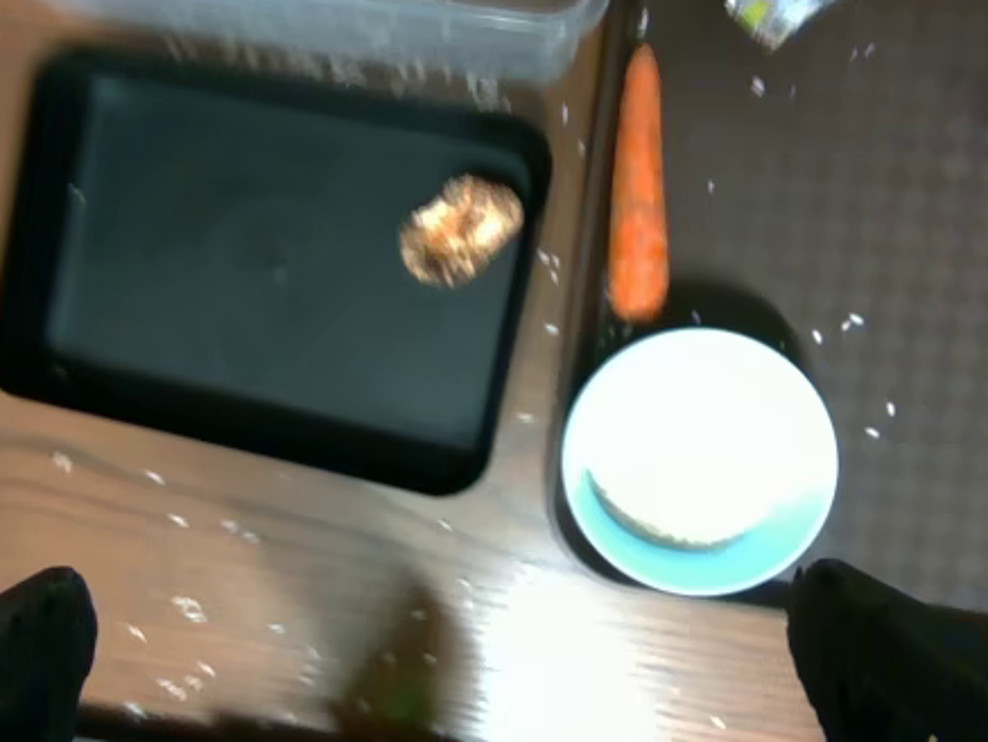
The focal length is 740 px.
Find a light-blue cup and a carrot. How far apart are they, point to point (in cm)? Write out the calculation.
Light-blue cup: at (695, 365), depth ≈ 33.5 cm
Carrot: at (640, 204), depth ≈ 34.9 cm
Gap across the image ≈ 7.9 cm
Depth gap = 34.9 − 33.5 = 1.4 cm
Distance = √(gap across the image² + depth gap²) = √(7.9² + 1.4²) = 8.0 cm
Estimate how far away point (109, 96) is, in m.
0.404
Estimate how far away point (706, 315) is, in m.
0.370
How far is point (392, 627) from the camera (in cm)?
39.9
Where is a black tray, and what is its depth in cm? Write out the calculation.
Position in the image: (218, 317)
Opposite edges: (12, 225), (515, 313)
Size in the image = √((515 − 12)² + (313 − 225)²) = 511 px
True size ≈ 27.2 cm
Distance from the camera = focal length × true size / size in the image = 740 × 27.2 / 511 = 39.4 cm
